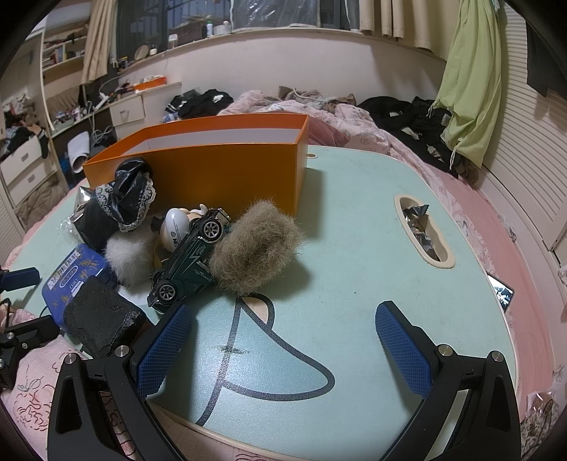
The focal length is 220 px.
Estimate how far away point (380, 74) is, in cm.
90.6
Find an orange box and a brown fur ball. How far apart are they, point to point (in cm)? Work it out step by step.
Orange box: at (229, 162), depth ≈ 14.2 cm
Brown fur ball: at (262, 242), depth ≈ 11.1 cm
Difference in the image plane ≈ 6.1 cm
Depth difference = 14.2 - 11.1 = 3.1 cm
Straight-line distance = √(difference in the image plane² + depth difference²) = √(6.1² + 3.1²) = 6.8 cm
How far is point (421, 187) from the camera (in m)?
0.237
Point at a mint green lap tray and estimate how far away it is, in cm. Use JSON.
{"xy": [286, 370], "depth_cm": 9.3}
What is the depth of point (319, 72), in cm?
99.8
